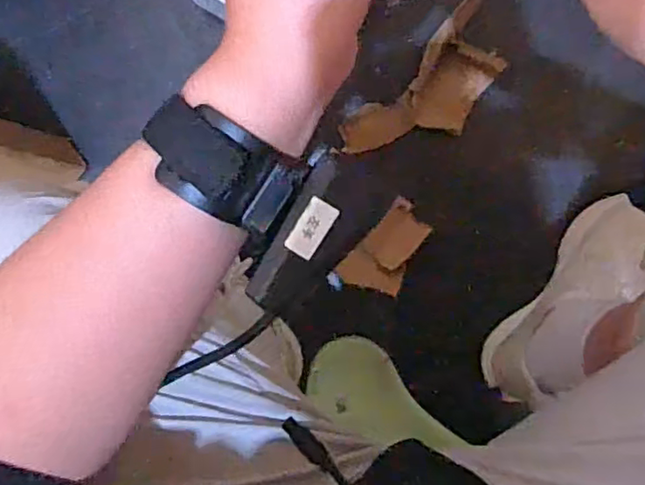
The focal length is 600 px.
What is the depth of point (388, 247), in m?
0.704
